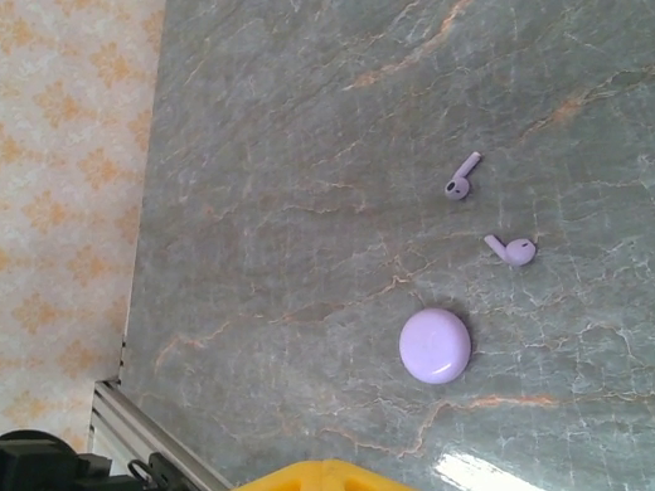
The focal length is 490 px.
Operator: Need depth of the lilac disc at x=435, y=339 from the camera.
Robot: About 31.6 centimeters from the camera.
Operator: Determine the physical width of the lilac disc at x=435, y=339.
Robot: Close to 4.7 centimeters.
